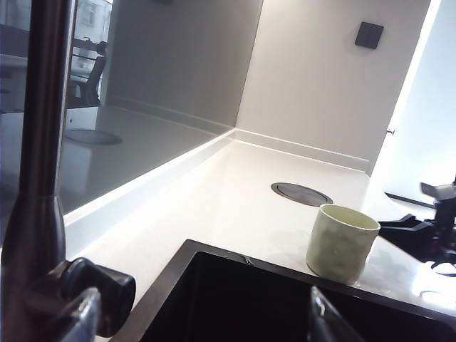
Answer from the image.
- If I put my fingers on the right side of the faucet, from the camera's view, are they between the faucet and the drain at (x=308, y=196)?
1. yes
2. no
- 1
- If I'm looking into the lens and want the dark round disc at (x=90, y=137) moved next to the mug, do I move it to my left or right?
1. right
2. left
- 2
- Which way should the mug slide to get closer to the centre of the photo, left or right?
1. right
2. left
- 2
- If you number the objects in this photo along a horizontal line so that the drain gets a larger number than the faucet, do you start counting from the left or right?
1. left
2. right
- 1
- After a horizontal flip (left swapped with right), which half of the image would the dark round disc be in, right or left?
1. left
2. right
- 2
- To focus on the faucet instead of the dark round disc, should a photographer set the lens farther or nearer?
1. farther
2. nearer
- 2
